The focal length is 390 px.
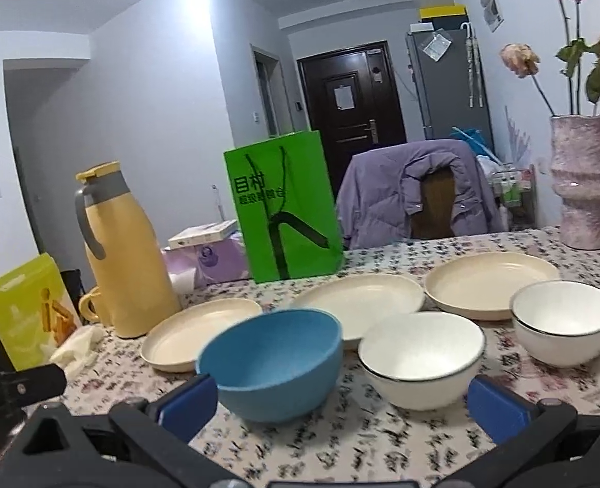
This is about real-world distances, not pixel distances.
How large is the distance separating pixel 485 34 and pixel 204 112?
227.9 centimetres

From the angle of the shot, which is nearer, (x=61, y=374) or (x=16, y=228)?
(x=61, y=374)

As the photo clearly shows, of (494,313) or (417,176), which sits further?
(417,176)

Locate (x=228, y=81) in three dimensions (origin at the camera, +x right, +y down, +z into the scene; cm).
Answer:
(-63.0, -138.4, 303.6)

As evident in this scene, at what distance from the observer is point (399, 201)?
4.422 feet

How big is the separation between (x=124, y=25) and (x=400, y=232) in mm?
3331

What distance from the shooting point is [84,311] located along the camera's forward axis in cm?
80.3

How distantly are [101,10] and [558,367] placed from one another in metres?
4.042

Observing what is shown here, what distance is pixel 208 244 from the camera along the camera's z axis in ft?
2.723

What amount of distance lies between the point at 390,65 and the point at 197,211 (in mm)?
3193

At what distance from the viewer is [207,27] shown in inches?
109.67

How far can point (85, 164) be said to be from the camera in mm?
3489

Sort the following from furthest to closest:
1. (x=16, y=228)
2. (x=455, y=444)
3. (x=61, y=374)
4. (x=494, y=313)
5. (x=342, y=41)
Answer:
1. (x=342, y=41)
2. (x=16, y=228)
3. (x=494, y=313)
4. (x=455, y=444)
5. (x=61, y=374)

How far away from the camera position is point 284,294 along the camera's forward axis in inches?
27.71

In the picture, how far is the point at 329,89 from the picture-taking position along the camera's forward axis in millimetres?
4935

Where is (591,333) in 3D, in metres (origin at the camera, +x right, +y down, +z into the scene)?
(0.258, 0.074, 0.263)

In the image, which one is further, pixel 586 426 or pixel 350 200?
pixel 350 200

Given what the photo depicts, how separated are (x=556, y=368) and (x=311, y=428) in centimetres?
26.2

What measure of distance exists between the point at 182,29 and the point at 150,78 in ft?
1.686

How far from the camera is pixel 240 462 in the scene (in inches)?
12.48

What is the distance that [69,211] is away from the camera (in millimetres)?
3730

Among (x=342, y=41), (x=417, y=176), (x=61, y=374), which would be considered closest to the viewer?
(x=61, y=374)

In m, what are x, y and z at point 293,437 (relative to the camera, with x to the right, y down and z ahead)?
(-0.010, 0.183, 0.336)
